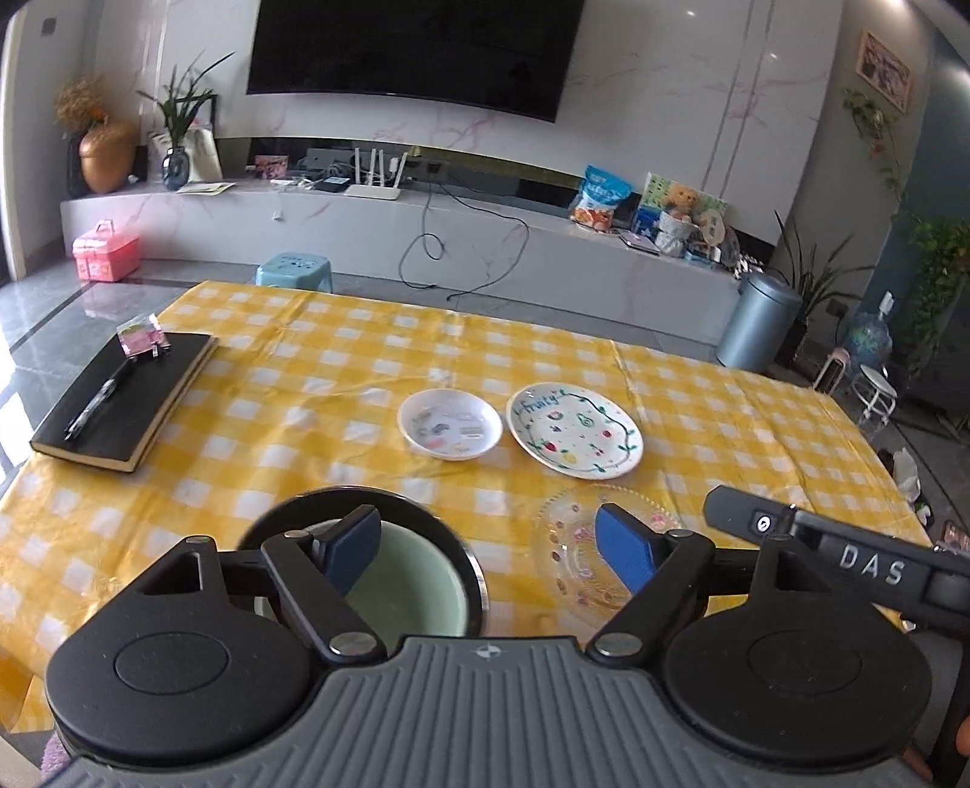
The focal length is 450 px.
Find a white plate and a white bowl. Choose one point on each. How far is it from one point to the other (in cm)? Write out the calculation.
White plate: at (570, 428), depth ≈ 45.6 cm
White bowl: at (442, 422), depth ≈ 42.8 cm
Gap across the image ≈ 12.7 cm
Depth gap = 45.6 − 42.8 = 2.8 cm
Total distance = √(gap across the image² + depth gap²) = √(12.7² + 2.8²) = 13.0 cm
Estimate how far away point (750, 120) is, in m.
1.362
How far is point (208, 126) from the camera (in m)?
1.340
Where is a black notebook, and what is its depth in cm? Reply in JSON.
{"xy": [119, 433], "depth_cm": 29.8}
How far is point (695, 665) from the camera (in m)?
0.051
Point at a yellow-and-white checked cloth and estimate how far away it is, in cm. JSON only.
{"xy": [291, 408], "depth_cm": 40.2}
